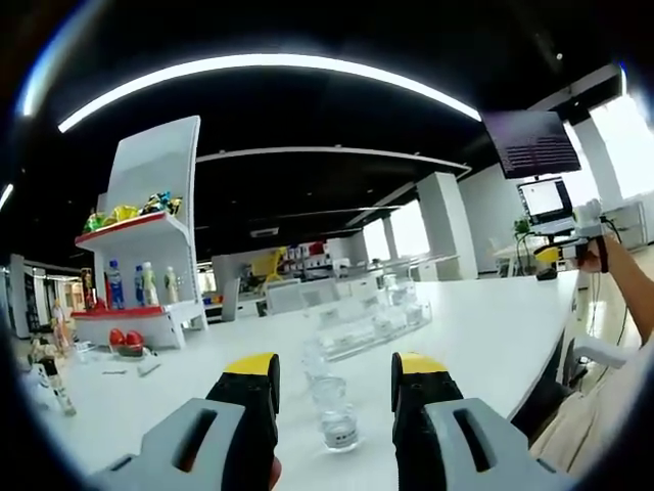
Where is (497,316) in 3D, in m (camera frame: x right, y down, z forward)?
(0.412, 0.170, 0.411)

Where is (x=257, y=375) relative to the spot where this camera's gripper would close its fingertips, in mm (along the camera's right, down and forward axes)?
(-31, 4, -47)

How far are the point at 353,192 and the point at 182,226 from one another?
14.859ft

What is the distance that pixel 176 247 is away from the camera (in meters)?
0.888

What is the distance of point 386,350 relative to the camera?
44.1 cm

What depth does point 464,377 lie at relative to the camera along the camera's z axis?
0.790ft

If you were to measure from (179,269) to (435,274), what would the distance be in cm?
342.7

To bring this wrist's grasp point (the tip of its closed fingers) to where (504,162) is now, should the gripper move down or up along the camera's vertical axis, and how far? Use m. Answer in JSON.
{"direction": "up", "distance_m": 0.431}

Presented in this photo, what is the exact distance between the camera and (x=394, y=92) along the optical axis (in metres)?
2.172

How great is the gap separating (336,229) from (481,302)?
5.636 metres

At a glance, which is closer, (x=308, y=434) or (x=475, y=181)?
(x=308, y=434)

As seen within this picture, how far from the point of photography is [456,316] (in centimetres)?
52.8

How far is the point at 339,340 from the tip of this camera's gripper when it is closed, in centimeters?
36.6

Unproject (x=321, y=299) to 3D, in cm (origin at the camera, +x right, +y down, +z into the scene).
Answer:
(-8.0, 32.0, 136.0)

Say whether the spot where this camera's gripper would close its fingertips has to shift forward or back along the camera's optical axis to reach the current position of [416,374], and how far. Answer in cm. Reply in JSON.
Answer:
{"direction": "back", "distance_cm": 5.3}

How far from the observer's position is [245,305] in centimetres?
227.8

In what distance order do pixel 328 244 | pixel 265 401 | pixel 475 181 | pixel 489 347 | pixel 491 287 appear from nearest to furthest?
pixel 265 401, pixel 489 347, pixel 491 287, pixel 475 181, pixel 328 244

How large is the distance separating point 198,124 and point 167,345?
130.7 centimetres

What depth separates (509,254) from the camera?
176.0cm

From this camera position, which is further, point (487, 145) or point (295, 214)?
point (295, 214)

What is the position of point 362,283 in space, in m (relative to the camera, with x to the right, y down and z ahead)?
(0.370, 0.451, 2.782)

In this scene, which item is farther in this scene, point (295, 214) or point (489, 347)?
point (295, 214)

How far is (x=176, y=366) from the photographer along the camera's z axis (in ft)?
1.378

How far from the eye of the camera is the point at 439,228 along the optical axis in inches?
169.99

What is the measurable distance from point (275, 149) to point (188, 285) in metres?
2.422

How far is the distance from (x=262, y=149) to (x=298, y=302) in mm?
2302

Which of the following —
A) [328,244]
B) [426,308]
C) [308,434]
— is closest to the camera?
[308,434]
